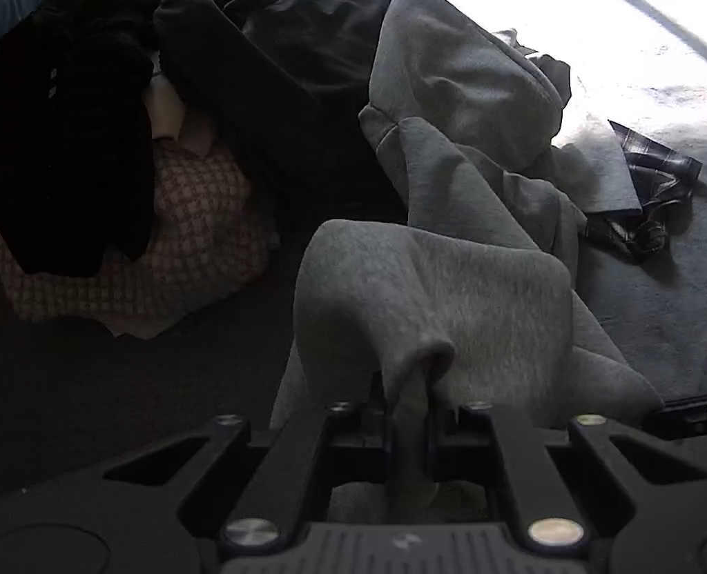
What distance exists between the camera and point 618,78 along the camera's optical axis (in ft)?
2.152

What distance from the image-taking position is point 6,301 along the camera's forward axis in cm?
48.7

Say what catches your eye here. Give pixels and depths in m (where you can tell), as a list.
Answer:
- grey sweatshirt (470, 177)
- checked garment (194, 232): 0.420 m
- plaid garment (650, 184): 0.535 m

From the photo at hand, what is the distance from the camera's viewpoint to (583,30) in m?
0.720

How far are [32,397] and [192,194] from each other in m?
0.259

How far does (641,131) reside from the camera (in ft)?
1.955

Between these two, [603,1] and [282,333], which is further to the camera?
[603,1]

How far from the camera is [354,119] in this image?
47.0 centimetres

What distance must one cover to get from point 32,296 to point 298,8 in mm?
388

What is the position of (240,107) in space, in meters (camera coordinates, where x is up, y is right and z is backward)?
(0.158, -0.102, -0.434)

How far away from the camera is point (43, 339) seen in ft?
1.519

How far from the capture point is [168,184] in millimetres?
413

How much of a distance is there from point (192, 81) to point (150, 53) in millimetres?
61

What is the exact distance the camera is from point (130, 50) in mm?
400

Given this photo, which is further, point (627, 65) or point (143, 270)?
point (627, 65)

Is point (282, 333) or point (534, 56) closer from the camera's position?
point (282, 333)

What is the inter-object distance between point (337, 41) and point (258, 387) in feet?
1.123

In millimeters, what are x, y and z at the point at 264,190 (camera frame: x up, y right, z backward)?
(90, -84, -475)
